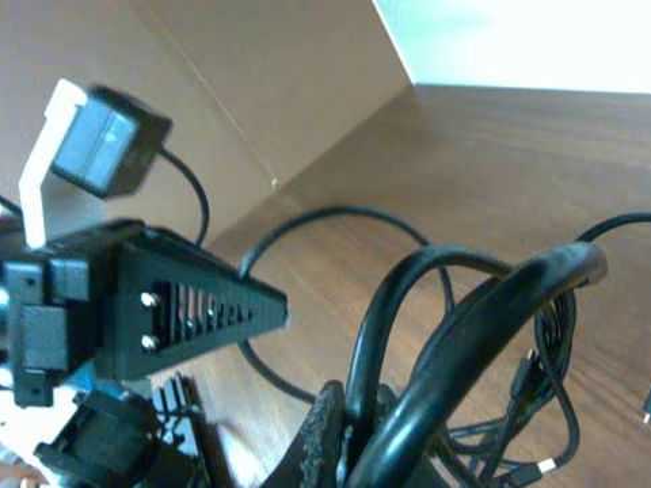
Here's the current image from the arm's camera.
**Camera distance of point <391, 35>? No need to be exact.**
Approx. 99 centimetres

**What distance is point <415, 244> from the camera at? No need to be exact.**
Approx. 61 centimetres

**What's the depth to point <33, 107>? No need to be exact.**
Approx. 78 centimetres

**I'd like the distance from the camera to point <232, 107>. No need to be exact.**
Approx. 91 centimetres

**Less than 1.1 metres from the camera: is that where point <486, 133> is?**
Yes

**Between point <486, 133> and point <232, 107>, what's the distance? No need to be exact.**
Approx. 51 centimetres

